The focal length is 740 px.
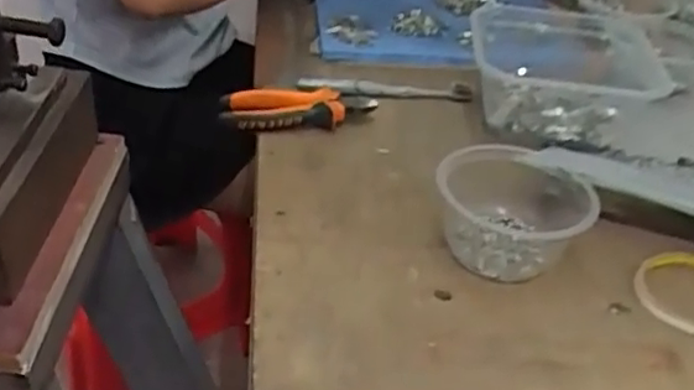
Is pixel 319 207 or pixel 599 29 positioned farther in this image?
pixel 599 29

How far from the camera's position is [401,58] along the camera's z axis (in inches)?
32.75

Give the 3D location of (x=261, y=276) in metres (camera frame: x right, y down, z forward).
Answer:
(-0.063, 0.060, 0.539)

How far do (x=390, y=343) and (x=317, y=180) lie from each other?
19.5cm

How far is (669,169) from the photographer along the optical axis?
2.336 feet

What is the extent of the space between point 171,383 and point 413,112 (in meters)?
0.457

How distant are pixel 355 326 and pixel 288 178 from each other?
182 millimetres

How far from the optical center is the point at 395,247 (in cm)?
58.5

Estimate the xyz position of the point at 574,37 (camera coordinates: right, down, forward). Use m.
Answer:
(0.255, -0.178, 0.873)

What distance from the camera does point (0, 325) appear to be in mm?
524

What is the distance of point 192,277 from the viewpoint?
1.479 meters

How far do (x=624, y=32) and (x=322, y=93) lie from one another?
0.348 meters

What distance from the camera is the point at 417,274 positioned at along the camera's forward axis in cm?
56.4

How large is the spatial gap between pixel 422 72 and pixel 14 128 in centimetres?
43.5

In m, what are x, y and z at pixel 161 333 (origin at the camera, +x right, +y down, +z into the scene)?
(-0.220, 0.164, 0.855)

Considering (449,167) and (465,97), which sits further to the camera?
(465,97)

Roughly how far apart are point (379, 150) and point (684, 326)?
286mm

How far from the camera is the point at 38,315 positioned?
0.548 m

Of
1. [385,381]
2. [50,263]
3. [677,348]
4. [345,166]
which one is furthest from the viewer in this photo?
[345,166]

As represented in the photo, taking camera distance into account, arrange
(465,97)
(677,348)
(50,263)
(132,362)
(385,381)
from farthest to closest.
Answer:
1. (132,362)
2. (465,97)
3. (50,263)
4. (677,348)
5. (385,381)

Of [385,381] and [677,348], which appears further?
[677,348]

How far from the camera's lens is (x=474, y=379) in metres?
0.482

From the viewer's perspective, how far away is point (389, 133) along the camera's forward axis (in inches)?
28.16
